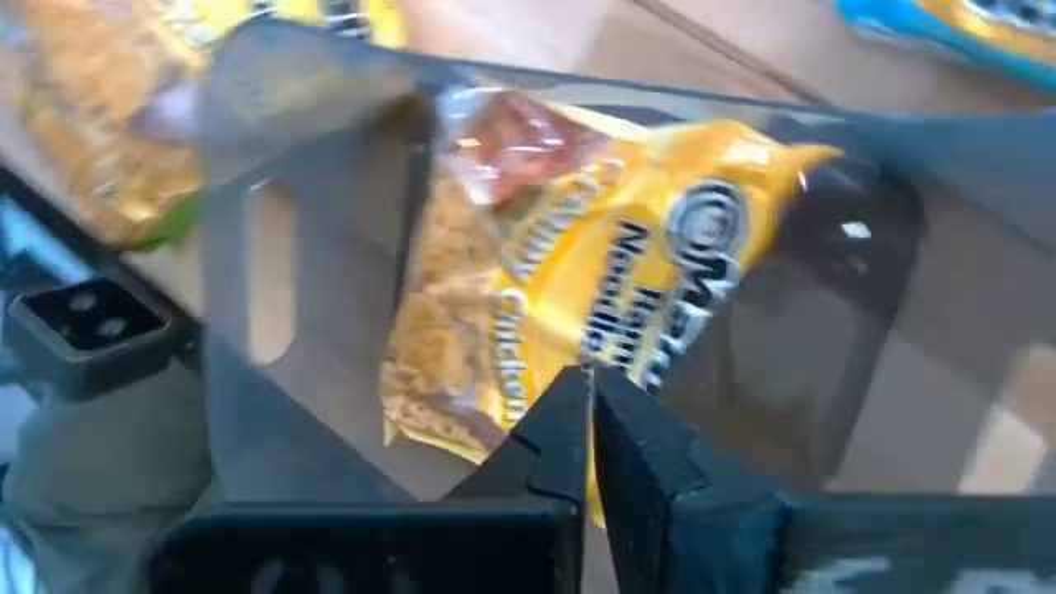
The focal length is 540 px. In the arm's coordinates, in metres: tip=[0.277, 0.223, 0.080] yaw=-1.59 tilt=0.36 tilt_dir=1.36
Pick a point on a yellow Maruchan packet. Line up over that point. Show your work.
Yellow Maruchan packet: at (545, 263)
Where the gripper would land: (625, 332)
Offset right in the image: about -0.022 m
Offset up in the image: about 0.017 m
Image right, in the arm's axes = (cos(yaw), sin(yaw)) = (cos(-1.59), sin(-1.59)) = (-0.019, -1.000)
Image up, in the arm's axes = (-sin(yaw), cos(yaw)) = (1.000, -0.019)
Move = offset right * image right + offset up * image up = -0.022 * (-0.019, -1.000) + 0.017 * (1.000, -0.019) = (0.017, 0.022) m
New position = tip + move = (0.277, 0.223) + (0.017, 0.022) = (0.294, 0.245) m
Length of the move = sqrt(0.017^2 + 0.022^2) = 0.028 m
Lined up before the move (within 0.02 m)? 0.028 >= 0.02, so no
